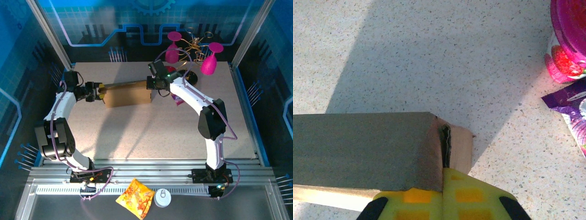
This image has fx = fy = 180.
**Question:** left/right + up/down from the gripper axis to the pink cup at [568, 45]
A. 4 inches to the left / 2 inches down B. 4 inches to the right / 2 inches down C. 4 inches to the right / 2 inches up D. 4 inches to the left / 2 inches up
**Answer:** C.

**Question:** The purple packet at [574, 114] within 10 inches of the fingers' ends?
A. No B. Yes
**Answer:** B.

**Question:** The pink cup at [568, 45]: still ahead of the fingertips after they advance 2 inches in the direction they face?
A. Yes B. No
**Answer:** A.

